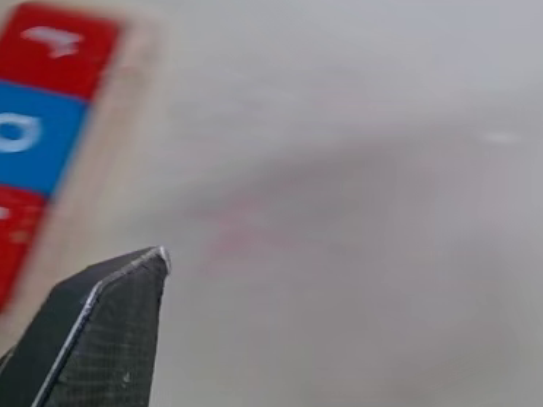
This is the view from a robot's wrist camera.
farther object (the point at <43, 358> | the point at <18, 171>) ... point at <18, 171>
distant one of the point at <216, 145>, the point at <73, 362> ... point at <216, 145>
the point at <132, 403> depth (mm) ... 80
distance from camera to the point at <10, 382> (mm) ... 62
